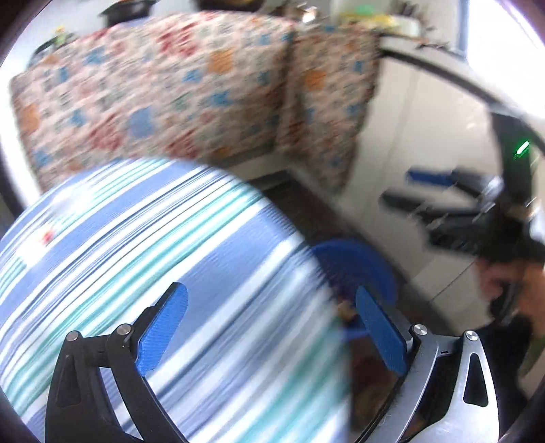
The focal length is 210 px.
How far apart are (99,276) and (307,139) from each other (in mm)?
738

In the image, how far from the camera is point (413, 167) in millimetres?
475

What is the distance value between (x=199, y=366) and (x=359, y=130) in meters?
0.69

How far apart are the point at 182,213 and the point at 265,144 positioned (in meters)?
0.64

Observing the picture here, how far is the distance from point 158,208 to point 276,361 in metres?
0.23

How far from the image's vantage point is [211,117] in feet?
1.93

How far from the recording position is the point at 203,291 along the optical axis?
17.7cm

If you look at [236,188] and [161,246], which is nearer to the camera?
[161,246]

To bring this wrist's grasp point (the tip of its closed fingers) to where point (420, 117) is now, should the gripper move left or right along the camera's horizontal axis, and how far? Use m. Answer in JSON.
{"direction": "right", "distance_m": 0.394}

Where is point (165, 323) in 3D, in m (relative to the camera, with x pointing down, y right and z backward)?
(0.045, -0.048, -0.077)

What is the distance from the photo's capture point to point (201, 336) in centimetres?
14.7

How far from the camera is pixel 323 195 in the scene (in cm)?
87.0

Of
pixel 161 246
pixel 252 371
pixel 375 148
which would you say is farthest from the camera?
pixel 375 148

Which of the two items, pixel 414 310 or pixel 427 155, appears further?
pixel 414 310

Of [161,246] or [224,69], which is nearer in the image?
[161,246]

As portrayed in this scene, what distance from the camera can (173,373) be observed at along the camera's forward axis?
118mm

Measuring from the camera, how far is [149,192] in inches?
10.72

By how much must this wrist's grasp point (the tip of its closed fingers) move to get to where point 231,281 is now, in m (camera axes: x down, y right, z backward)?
(0.021, -0.038, -0.059)

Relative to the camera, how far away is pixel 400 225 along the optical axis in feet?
1.91

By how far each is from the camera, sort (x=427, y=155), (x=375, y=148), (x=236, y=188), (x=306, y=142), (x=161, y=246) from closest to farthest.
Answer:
(x=161, y=246) → (x=236, y=188) → (x=427, y=155) → (x=375, y=148) → (x=306, y=142)

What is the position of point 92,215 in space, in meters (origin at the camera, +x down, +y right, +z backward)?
(-0.012, -0.266, -0.224)

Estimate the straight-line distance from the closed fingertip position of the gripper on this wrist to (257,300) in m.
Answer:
0.06

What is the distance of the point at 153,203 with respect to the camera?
256 millimetres

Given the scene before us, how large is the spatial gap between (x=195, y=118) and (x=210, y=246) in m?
0.52

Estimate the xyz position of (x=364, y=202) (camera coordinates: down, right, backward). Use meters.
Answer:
(-0.075, 0.333, -0.688)

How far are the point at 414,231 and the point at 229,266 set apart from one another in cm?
59.7

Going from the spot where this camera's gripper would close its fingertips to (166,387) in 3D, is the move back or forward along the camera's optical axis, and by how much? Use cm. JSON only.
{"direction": "back", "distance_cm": 2.4}
